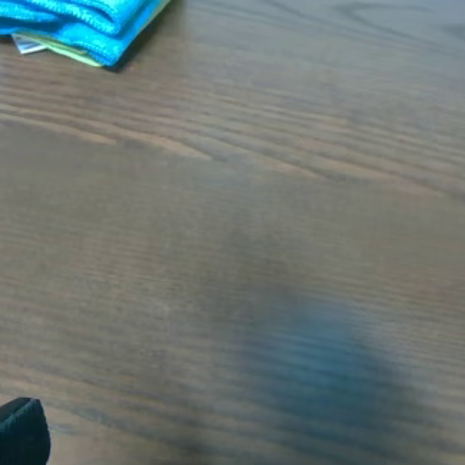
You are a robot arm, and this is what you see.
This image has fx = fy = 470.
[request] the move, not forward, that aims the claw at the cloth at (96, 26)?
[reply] Left by 4.4 inches, up by 3.0 inches.
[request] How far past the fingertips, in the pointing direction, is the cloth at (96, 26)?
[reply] 11.5 inches.
